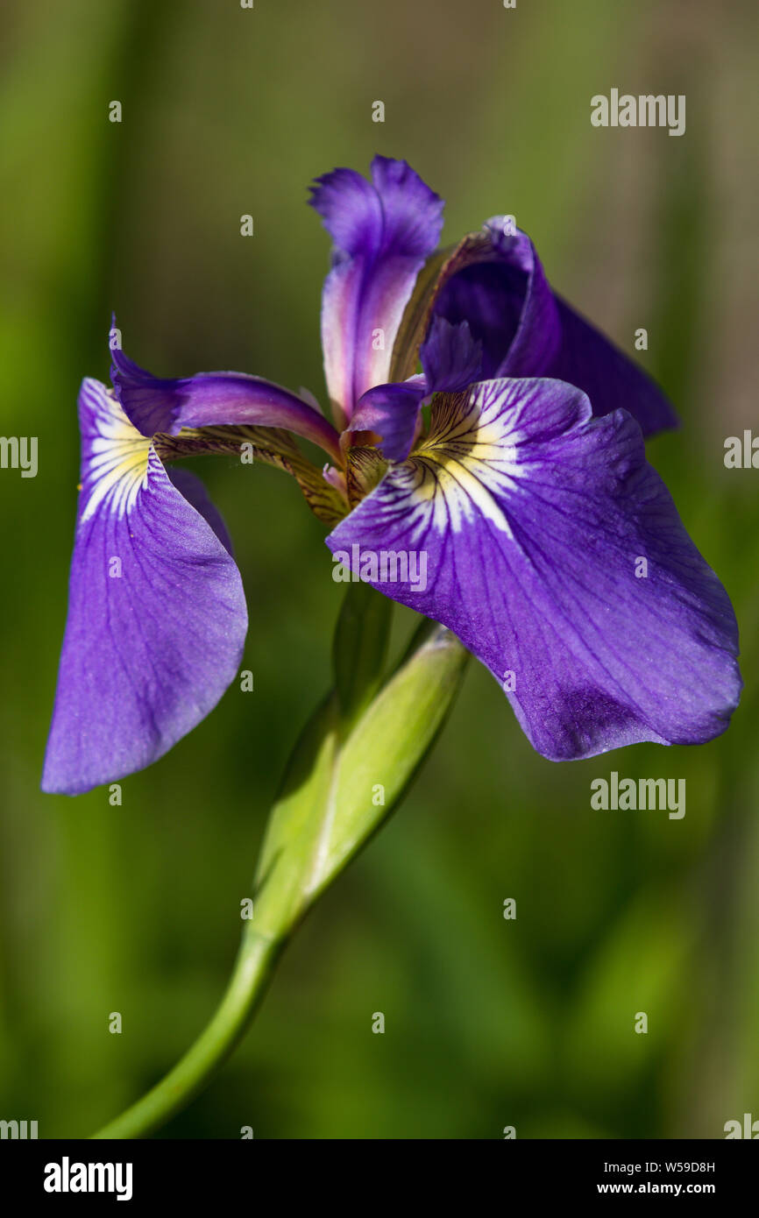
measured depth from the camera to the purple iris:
18.5cm
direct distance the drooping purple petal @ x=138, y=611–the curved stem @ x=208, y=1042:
5.1cm
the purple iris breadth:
7.0cm
